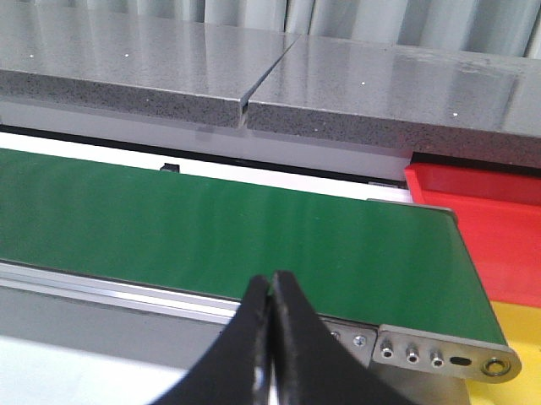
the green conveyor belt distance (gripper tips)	19.6 centimeters
